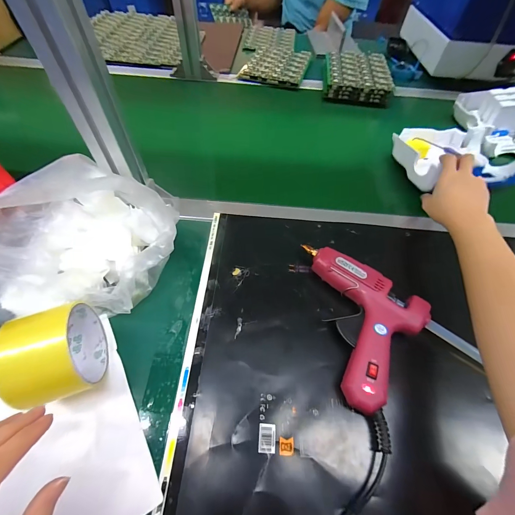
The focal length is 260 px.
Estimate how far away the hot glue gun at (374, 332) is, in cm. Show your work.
Edges: (325, 246), (372, 414)
Physical size ≈ 20.8 cm
Apparent size = √((372 - 325)² + (414 - 246)²) = 174 px
Distance = focal length · physical size / apparent size = 260 · 20.8 / 174 = 31.1 cm
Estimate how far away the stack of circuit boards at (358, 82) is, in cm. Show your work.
Edges: (323, 80), (393, 80)
Physical size ≈ 17.3 cm
Apparent size = 393 - 323 = 70 px
Distance = focal length · physical size / apparent size = 260 · 17.3 / 70 = 64.3 cm
